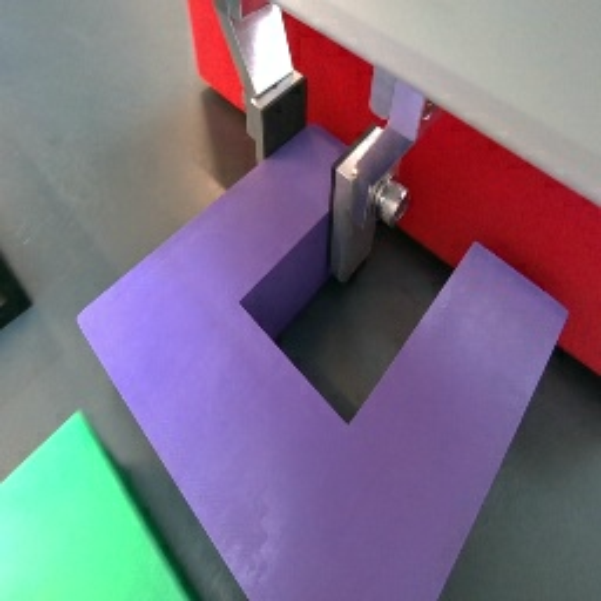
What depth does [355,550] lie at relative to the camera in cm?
8.0

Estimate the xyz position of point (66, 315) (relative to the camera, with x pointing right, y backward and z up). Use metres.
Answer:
(-0.086, -0.138, -0.004)

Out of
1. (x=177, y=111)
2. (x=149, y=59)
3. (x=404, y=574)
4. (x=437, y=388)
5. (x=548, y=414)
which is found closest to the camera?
(x=404, y=574)

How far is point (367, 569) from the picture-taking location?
0.257 feet

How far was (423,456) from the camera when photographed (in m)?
0.090

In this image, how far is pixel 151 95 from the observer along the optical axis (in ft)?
0.680

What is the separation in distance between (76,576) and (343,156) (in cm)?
11.0

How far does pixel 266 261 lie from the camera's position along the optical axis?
120mm

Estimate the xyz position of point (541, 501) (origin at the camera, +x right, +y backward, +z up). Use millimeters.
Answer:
(74, -109, -45)

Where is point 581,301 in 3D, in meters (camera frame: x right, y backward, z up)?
(0.091, -0.115, 0.000)

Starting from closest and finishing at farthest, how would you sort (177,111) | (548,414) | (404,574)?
(404,574) → (548,414) → (177,111)

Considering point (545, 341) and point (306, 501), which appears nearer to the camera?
point (306, 501)

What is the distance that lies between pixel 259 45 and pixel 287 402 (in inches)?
3.77

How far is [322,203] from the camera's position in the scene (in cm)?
13.3

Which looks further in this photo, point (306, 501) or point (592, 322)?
point (592, 322)

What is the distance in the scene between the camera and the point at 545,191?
0.354 ft

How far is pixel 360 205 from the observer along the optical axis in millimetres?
123

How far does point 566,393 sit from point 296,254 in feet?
0.328

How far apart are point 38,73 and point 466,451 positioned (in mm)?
266

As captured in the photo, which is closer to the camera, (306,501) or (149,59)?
(306,501)

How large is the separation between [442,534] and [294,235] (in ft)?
0.258

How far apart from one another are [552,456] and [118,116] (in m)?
0.226

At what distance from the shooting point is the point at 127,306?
0.109m
